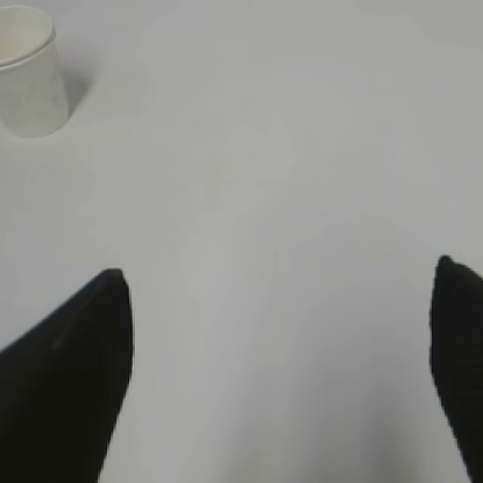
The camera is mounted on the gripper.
- Fingertips: closer than 300 millimeters to the cup at pixel (18, 69)? Answer yes or no.
= No.
